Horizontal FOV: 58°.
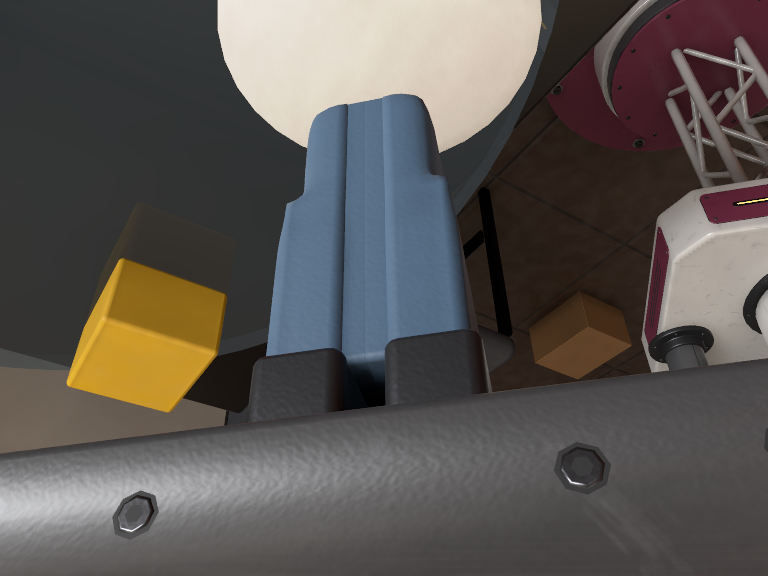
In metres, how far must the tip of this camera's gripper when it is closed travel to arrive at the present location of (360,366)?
0.055

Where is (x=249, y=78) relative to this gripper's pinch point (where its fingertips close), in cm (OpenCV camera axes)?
(-11.4, -15.7, 45.2)

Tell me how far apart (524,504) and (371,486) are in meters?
0.014

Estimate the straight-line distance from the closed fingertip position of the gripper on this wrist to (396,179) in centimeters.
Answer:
3.0

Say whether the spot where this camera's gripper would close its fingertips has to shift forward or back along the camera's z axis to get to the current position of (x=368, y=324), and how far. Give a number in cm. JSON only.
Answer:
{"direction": "back", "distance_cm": 4.4}

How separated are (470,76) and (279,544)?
1.848 ft

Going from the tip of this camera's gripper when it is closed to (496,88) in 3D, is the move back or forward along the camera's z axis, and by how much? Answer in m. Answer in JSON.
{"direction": "forward", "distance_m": 0.463}

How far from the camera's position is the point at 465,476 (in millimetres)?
63

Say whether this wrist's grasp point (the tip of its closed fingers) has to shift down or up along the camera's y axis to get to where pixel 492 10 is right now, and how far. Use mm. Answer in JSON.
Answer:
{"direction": "up", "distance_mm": 196}

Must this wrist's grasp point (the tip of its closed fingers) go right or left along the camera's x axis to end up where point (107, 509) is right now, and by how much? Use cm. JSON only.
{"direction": "left", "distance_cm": 2.9}

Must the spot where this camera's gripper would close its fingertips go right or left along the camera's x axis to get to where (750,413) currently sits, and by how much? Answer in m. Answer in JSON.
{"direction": "right", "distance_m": 0.032}

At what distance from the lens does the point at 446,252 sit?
0.089m

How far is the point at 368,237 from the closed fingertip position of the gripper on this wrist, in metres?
0.037

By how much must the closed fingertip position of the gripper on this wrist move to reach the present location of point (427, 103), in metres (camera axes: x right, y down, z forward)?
(0.037, -0.141, 0.473)

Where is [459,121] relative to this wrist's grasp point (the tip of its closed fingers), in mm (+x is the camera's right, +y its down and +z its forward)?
(67, -129, 489)

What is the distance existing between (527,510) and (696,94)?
1249mm

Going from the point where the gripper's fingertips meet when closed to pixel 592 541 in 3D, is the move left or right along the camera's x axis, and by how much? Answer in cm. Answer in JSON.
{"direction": "right", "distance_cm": 1.6}

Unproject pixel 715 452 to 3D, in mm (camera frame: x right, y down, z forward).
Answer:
(29, 14, 60)

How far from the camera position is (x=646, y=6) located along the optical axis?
1.211 meters

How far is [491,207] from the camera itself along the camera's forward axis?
65.23 inches
